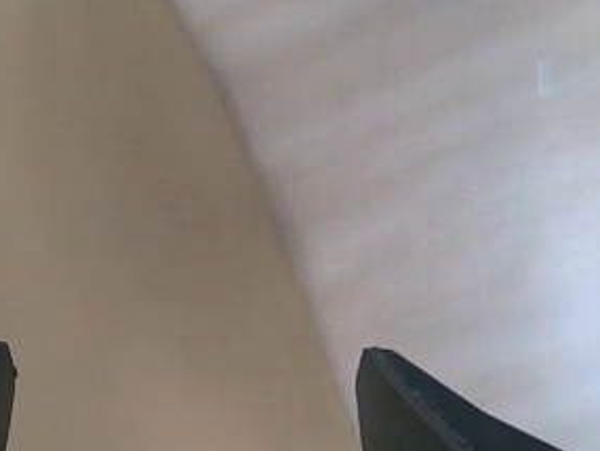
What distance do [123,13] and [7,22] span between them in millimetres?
35

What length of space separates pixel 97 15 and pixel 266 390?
0.390ft

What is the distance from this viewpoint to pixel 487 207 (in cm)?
23.5

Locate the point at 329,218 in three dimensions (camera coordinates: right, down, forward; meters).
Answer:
(0.008, -0.002, 0.237)

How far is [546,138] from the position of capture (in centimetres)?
23.3

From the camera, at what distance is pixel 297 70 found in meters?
0.233

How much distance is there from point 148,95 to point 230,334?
73 millimetres

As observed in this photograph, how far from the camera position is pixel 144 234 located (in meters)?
0.239

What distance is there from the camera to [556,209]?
23.5 centimetres

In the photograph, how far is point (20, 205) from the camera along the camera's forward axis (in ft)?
0.784

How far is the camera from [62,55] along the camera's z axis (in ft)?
0.770

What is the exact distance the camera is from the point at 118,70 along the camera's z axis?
235mm

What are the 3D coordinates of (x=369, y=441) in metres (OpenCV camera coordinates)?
(0.012, 0.038, 0.145)

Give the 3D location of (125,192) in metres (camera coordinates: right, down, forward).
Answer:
(-0.051, -0.010, 0.238)

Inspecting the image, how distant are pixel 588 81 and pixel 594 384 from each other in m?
0.083

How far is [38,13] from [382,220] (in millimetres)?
115

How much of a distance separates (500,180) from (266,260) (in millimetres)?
68

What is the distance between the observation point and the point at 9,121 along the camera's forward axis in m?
0.237
